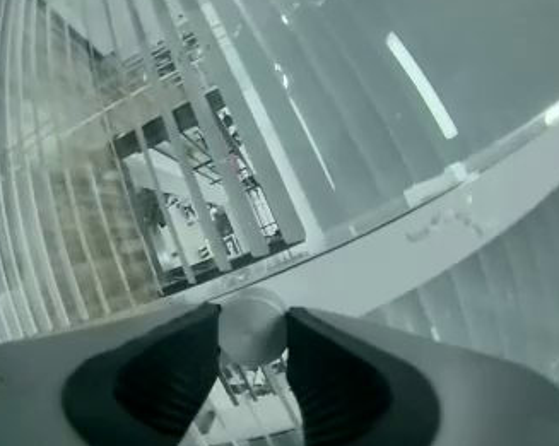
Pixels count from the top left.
1. In this picture, how far from the camera is the small round silver knob @ (255, 325)? Give it in millimetres.
Around 109 mm.
2. In this picture, how far from the camera is point (431, 50)? Give it in millimetres.
Around 140 mm.
3. In this picture, how far from the camera is point (276, 185)? Give it in millimetres.
Around 143 mm.
4. In this picture, how far from the camera is point (310, 135)? Give it in millimetres.
Around 143 mm.
